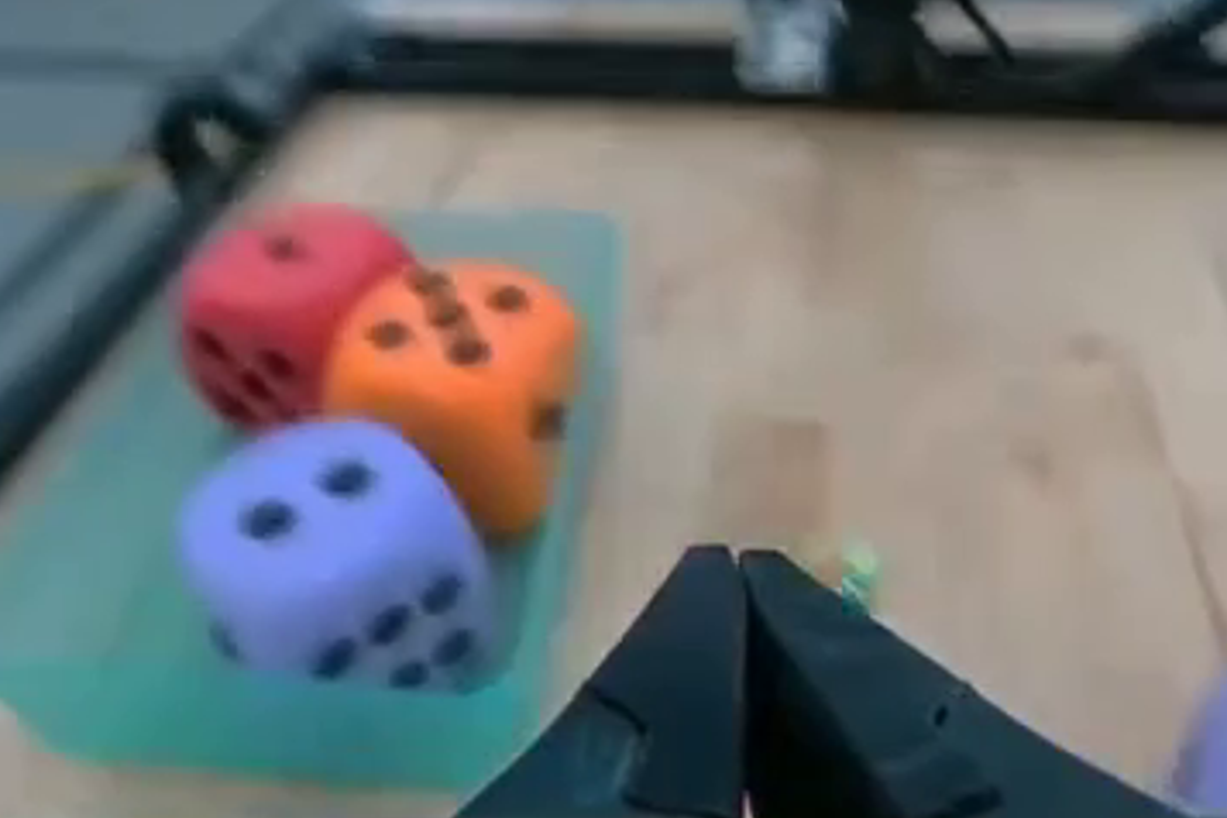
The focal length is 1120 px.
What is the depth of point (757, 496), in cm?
47.3
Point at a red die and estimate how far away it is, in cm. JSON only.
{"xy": [283, 273], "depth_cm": 45.1}
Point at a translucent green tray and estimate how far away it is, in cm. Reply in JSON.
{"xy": [91, 592], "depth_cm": 41.4}
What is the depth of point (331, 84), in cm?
77.2
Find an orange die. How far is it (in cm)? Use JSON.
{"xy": [458, 345], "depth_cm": 41.9}
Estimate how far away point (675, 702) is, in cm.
7.3
